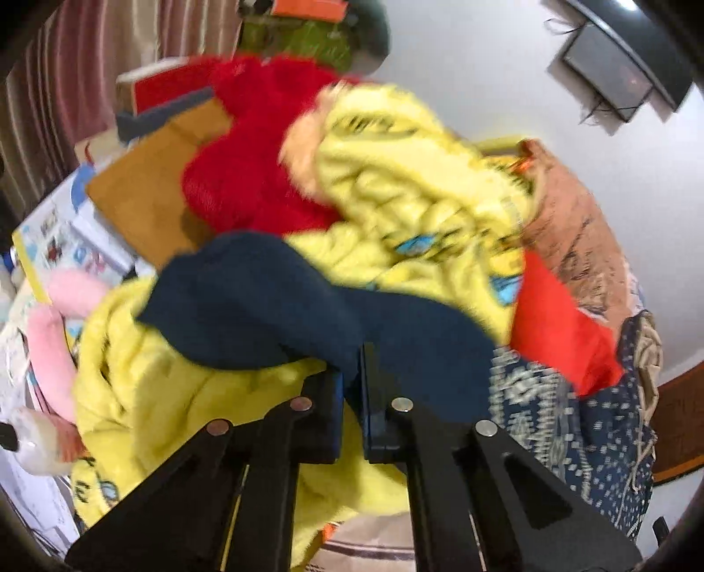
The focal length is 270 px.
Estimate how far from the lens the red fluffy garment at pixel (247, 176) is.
About 19.9 centimetres
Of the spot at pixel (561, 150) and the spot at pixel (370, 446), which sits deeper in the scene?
The spot at pixel (561, 150)
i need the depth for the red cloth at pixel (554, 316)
About 24.3 centimetres
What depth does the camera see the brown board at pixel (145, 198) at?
About 23.3 centimetres
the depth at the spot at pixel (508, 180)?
About 33.0 centimetres
